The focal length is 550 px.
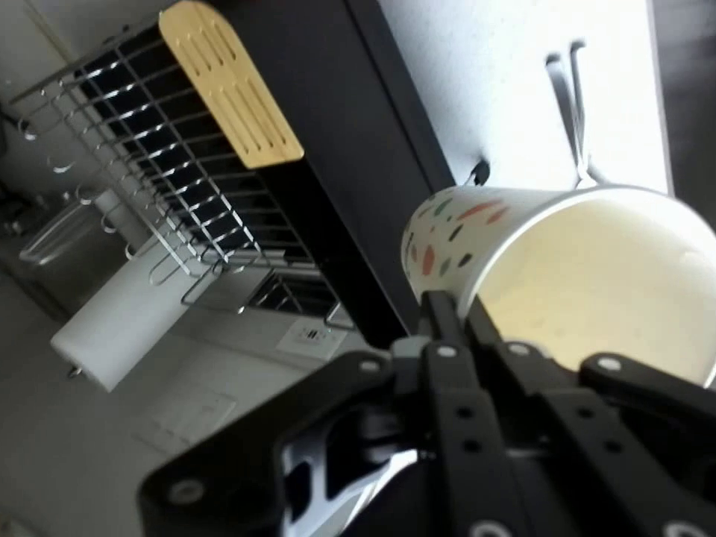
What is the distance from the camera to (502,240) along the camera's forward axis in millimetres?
154

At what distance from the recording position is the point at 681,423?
106 mm

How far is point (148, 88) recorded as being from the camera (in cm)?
57.3

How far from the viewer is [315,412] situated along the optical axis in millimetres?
104

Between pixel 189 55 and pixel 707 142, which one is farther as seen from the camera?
pixel 707 142

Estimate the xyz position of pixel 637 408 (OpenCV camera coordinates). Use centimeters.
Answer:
(5.7, 2.9, 11.3)

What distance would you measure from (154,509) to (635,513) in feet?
0.219

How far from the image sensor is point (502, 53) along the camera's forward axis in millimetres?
440

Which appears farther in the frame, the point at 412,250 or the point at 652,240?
the point at 412,250

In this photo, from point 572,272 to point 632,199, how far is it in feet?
0.198

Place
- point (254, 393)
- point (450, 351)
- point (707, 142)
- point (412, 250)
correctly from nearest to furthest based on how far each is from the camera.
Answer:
point (450, 351) → point (412, 250) → point (707, 142) → point (254, 393)

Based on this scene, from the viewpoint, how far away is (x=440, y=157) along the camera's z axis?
460mm

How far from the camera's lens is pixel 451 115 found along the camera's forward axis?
508 mm

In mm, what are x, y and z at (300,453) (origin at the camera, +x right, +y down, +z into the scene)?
(-10, 33, 98)

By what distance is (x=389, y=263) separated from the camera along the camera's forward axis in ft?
1.376

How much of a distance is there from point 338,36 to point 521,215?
10.46 inches

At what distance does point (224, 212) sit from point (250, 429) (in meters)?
0.587
